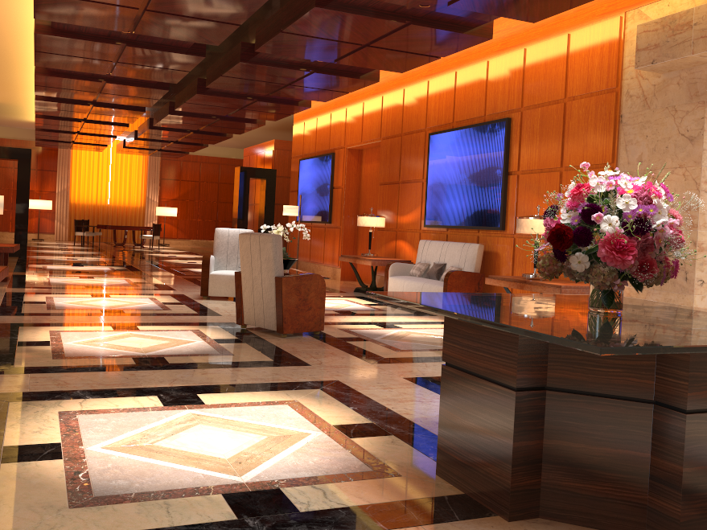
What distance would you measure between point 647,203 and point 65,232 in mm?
27090

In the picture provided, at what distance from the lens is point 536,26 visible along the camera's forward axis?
8792 mm

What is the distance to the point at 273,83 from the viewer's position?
11.1 meters

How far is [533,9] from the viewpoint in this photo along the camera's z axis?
6.92m

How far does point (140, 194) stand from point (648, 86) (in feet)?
78.7

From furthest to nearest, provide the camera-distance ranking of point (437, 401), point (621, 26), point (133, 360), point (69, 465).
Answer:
point (621, 26) → point (133, 360) → point (437, 401) → point (69, 465)

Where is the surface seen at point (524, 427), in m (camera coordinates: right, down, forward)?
(0.63, 0.60, 2.69)

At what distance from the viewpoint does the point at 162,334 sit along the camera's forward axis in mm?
6483

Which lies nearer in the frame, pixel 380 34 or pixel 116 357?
pixel 116 357

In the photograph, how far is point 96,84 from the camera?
11880 mm

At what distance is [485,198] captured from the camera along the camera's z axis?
958 cm

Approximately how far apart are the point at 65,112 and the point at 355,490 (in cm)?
1463

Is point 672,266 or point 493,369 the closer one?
point 493,369

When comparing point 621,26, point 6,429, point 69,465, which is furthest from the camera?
point 621,26

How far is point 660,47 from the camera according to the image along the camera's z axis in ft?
21.8

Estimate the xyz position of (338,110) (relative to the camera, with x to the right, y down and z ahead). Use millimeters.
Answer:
(-314, -3162, 14475)

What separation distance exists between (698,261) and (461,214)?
385 cm

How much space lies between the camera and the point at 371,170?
13764mm

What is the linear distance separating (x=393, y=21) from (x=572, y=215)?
5.06 meters

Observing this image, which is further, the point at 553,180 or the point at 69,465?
the point at 553,180

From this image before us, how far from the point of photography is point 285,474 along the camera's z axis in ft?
9.98

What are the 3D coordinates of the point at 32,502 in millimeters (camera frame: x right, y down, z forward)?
(-1165, 861, 2587)

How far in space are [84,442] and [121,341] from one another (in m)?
2.80
